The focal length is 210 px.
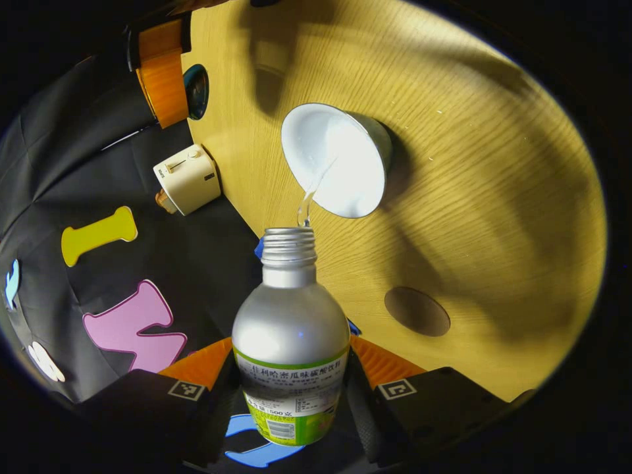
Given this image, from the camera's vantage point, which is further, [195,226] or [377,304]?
[195,226]

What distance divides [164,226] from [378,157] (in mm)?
609

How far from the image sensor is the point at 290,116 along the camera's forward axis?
0.089 meters

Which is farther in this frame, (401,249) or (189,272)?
(189,272)

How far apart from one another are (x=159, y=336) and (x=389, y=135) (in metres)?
0.547

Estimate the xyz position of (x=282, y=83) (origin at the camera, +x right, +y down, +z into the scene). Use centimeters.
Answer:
(-2.1, -13.3, 11.9)

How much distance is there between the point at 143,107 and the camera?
1.300 ft

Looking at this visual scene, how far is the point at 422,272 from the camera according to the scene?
163 millimetres

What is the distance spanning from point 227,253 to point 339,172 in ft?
1.543

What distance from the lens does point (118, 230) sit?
0.401 meters

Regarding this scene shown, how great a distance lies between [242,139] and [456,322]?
35.7cm

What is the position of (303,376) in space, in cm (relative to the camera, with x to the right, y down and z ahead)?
(-0.3, 6.8, 7.2)

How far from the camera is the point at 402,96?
0.075 m

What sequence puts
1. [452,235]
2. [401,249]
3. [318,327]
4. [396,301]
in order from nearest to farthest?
[318,327] → [452,235] → [401,249] → [396,301]

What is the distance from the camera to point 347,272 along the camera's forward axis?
279 millimetres

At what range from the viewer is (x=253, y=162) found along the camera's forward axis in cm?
27.1

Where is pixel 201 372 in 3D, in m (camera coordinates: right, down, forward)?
(-0.053, 0.076, 0.070)

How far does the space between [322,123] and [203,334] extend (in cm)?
49.8

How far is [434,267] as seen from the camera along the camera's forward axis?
14.7 centimetres

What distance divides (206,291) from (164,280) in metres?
0.115

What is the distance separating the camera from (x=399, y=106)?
0.082 m

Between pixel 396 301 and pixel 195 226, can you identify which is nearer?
pixel 396 301

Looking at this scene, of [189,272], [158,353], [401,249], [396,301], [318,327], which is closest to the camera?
[318,327]
